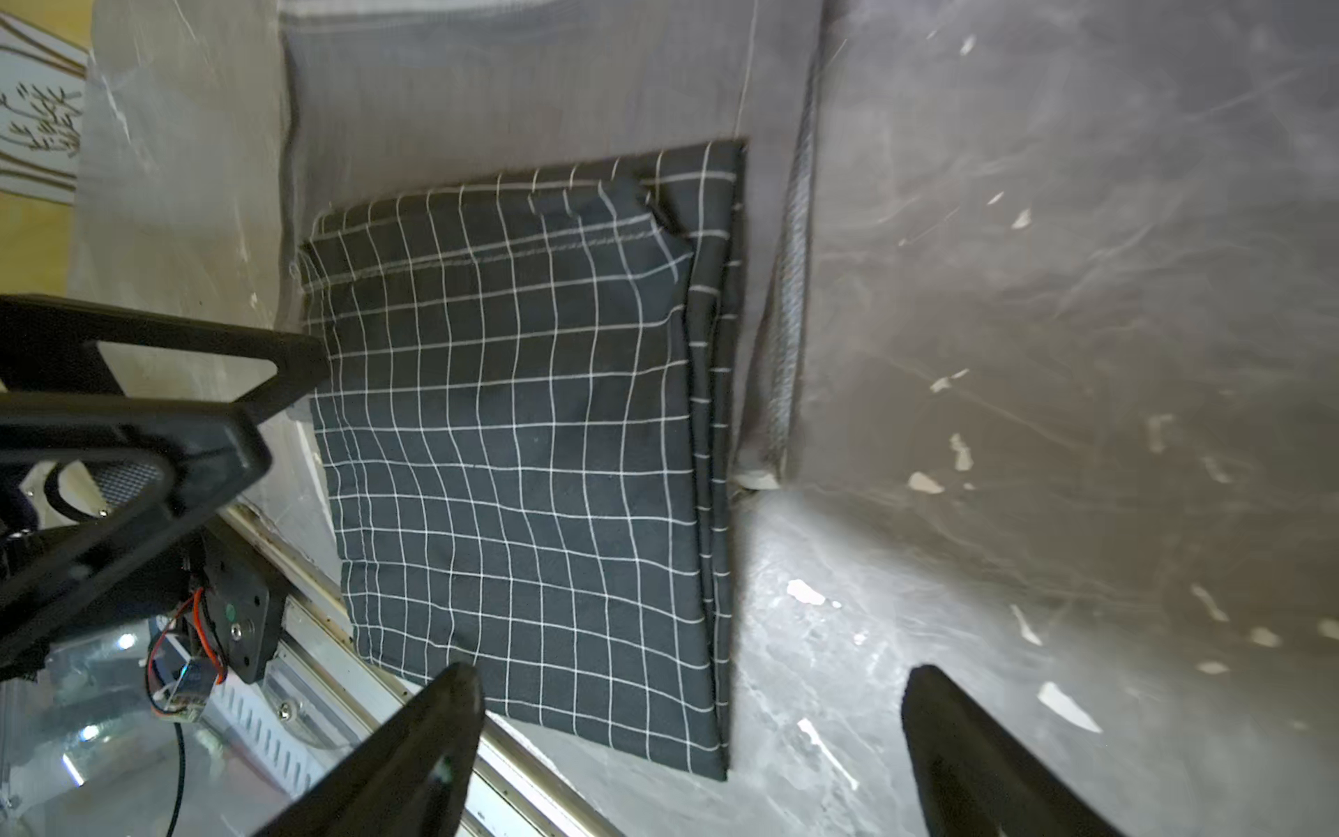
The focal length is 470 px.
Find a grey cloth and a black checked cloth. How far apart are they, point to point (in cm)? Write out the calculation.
Grey cloth: at (443, 97), depth ≈ 19.8 cm
Black checked cloth: at (523, 309), depth ≈ 18.5 cm
Offset in the image plane ≈ 9.4 cm
Depth offset = 19.8 − 18.5 = 1.3 cm
Straight-line distance = √(offset in the image plane² + depth offset²) = √(9.4² + 1.3²) = 9.5 cm
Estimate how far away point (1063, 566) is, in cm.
14.0
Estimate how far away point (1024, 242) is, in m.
0.14
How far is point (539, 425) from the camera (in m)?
0.18
